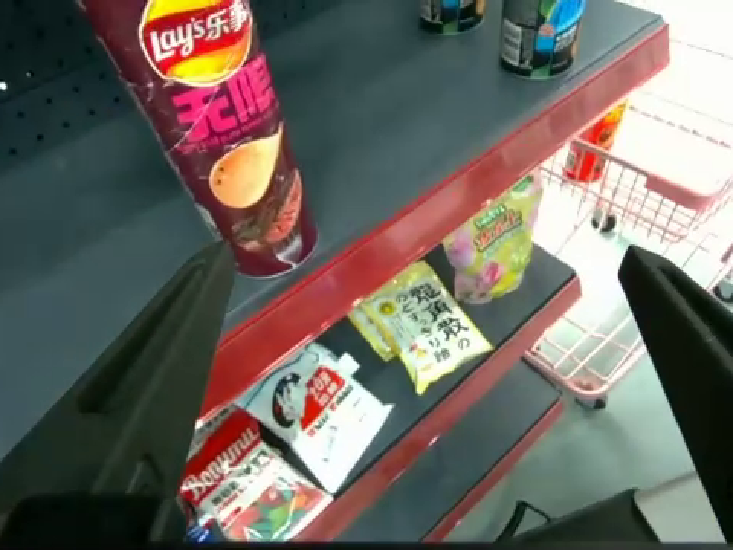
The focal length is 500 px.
### Is the point at (289, 179) or the point at (184, 228) the nearer one?
The point at (289, 179) sits closer.

### How far away does the point at (232, 139) sit from the point where this was shot?
It's 260 mm away.

### what depth is the point at (23, 500) at
About 67 mm from the camera.

### What's the depth of the point at (500, 494) in this frame?
Depth: 1083 mm.

### Distance of the point at (393, 138) from the lens?
Depth: 410 mm.

### How far does the camera sit from the point at (347, 219)?
Roughly 357 mm.

### Estimate the distance that separates the point at (184, 228) and the point at (23, 500).
Straight line: 337 mm.

### What distance separates the point at (393, 138) from the point at (500, 494)?
936 mm

